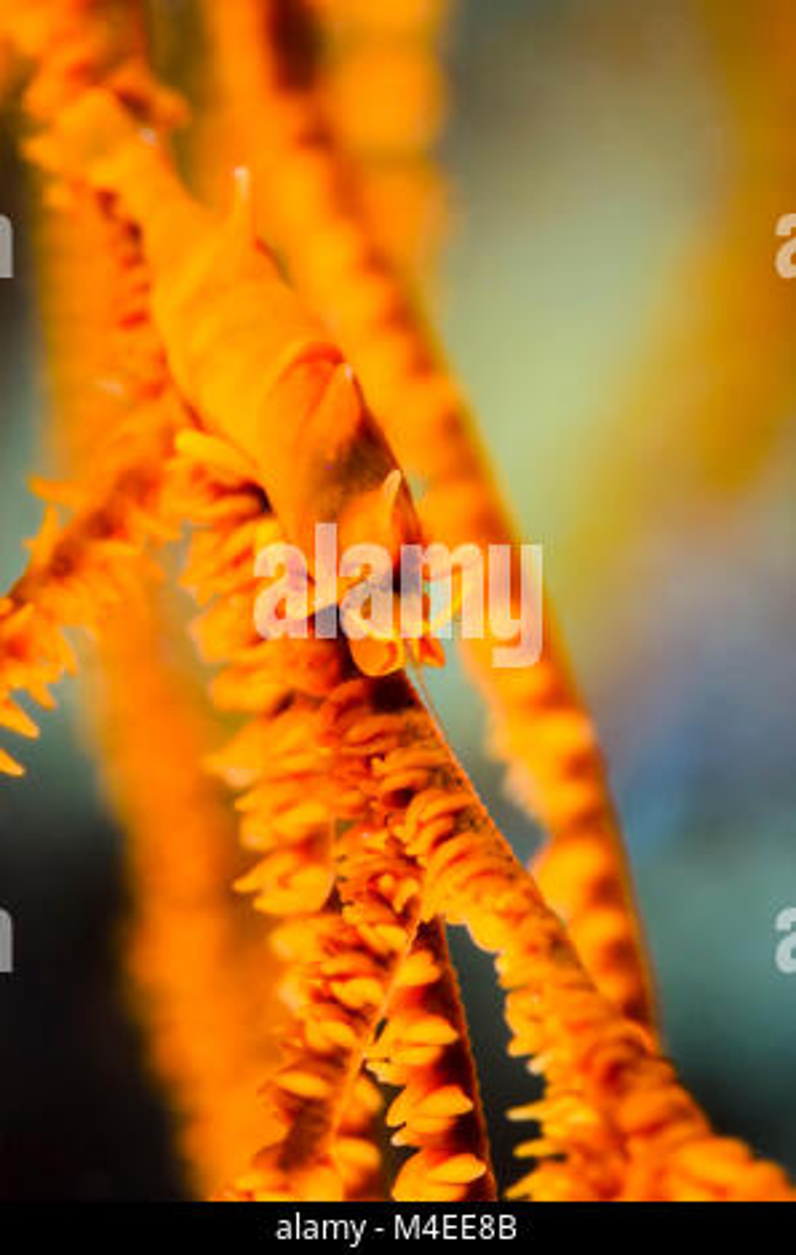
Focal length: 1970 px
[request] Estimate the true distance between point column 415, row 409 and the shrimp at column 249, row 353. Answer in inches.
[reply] 0.2 inches
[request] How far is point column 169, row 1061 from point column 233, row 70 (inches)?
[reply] 0.9 inches
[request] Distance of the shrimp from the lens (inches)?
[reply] 1.6 inches
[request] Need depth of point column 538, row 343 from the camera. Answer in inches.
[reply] 1.8 inches
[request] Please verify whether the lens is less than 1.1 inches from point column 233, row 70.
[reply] No
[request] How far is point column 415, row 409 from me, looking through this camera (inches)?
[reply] 1.8 inches
